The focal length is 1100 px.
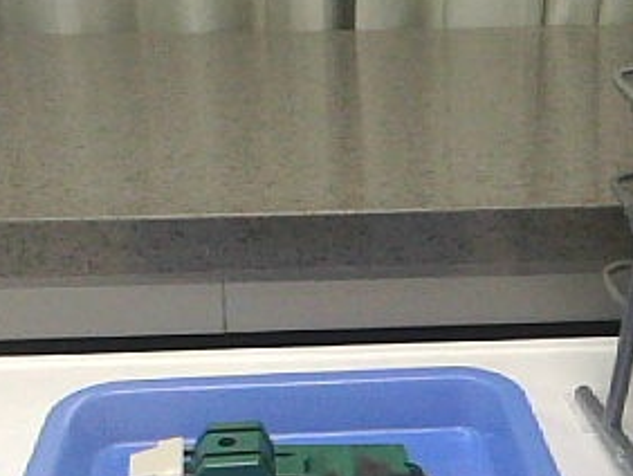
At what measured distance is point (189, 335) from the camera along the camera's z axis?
734 millimetres

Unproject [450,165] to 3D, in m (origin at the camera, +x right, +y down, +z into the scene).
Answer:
(0.095, -0.052, 0.785)

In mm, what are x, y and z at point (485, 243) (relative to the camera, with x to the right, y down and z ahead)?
(109, 4, 707)

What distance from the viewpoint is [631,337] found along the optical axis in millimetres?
570

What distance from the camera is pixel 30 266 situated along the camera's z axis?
0.707 metres

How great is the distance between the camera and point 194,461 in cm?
53.1

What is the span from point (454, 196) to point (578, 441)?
0.620 feet

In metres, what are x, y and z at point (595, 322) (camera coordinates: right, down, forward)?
(0.188, 0.057, 0.733)

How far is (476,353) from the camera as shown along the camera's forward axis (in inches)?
28.09

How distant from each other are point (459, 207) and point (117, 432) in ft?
0.835

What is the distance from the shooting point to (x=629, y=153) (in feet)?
2.617

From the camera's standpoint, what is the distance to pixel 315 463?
0.539 m

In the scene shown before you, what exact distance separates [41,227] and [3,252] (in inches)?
1.20

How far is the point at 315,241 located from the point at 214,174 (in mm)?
110

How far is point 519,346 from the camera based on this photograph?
0.718 m

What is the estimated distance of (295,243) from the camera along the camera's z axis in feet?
2.314

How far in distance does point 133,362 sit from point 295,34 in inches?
23.82

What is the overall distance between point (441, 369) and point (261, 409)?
4.15 inches
